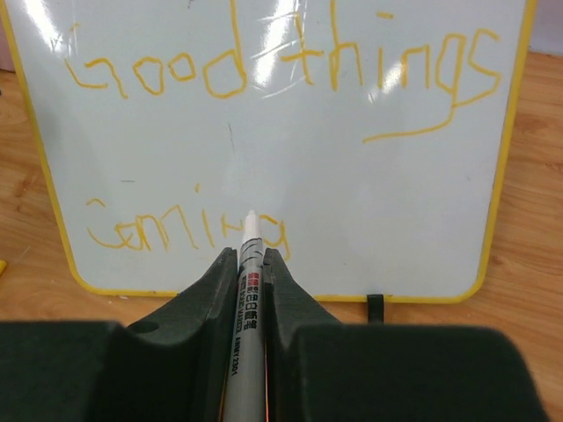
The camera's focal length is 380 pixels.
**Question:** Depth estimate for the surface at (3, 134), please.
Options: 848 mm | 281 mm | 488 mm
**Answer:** 488 mm

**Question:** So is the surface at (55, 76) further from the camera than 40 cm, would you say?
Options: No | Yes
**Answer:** No

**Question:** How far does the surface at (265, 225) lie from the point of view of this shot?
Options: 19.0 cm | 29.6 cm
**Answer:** 29.6 cm

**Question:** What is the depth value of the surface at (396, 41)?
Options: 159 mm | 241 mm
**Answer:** 241 mm

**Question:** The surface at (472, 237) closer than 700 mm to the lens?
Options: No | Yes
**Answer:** Yes

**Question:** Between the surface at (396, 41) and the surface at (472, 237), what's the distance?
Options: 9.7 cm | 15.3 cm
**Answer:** 15.3 cm

